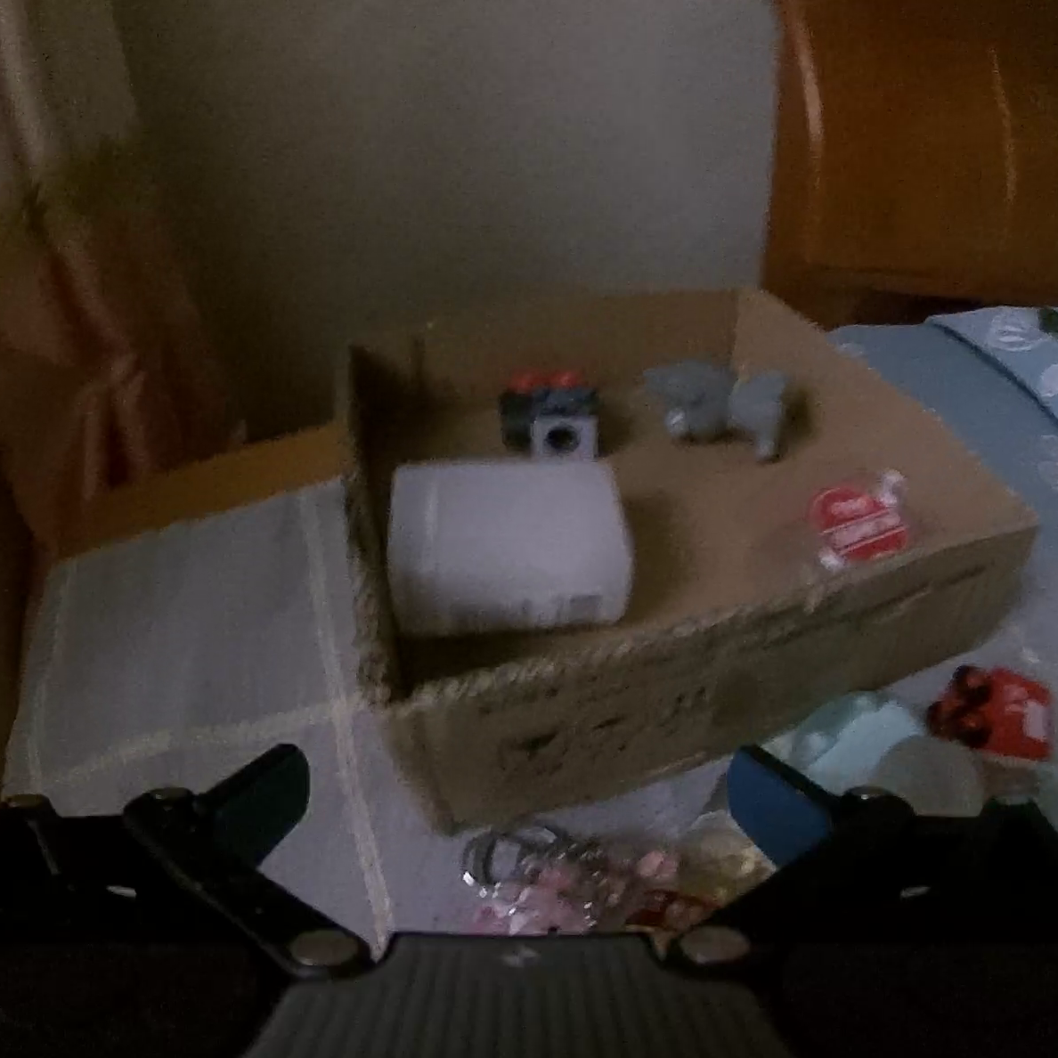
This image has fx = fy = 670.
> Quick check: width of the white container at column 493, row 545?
The width of the white container at column 493, row 545 is 8.1 cm.
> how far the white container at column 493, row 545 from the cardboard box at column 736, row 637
The direct distance between the white container at column 493, row 545 and the cardboard box at column 736, row 637 works out to 8.7 cm.
